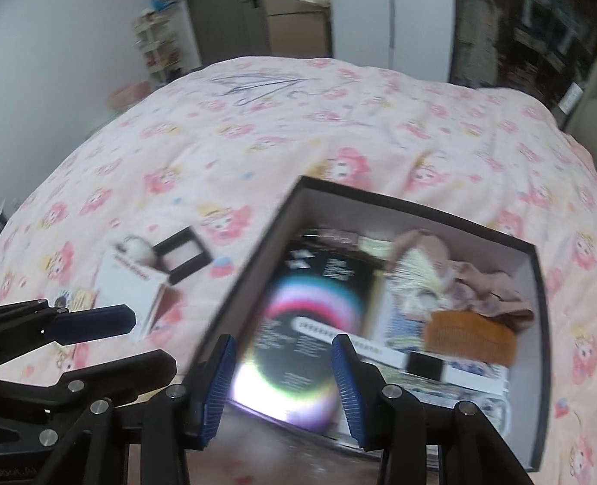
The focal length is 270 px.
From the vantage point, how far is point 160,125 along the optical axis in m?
0.573

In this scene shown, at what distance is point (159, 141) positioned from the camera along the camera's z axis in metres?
0.527

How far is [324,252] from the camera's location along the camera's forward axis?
291 mm

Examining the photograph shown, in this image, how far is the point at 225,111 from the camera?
0.672 metres

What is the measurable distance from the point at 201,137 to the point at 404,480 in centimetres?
67.7

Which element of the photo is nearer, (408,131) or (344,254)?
(344,254)

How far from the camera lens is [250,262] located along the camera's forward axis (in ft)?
0.731

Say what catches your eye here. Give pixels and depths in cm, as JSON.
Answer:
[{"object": "pink quilt", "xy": [330, 119], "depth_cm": 59.6}, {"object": "dark booklet", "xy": [286, 356], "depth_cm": 22.1}]

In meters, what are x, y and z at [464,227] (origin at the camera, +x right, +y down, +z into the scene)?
(0.178, -0.020, 0.246)

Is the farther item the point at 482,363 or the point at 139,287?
the point at 139,287

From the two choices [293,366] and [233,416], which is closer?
[233,416]

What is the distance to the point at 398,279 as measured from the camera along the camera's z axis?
26.5cm

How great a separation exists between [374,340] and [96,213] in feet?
1.732

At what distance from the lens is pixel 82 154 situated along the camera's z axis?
2.129 ft

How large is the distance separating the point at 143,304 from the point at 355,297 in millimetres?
246

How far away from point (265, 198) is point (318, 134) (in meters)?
0.156

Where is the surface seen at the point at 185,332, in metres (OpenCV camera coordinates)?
(-0.113, 0.089, 0.238)

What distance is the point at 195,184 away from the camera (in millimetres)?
461
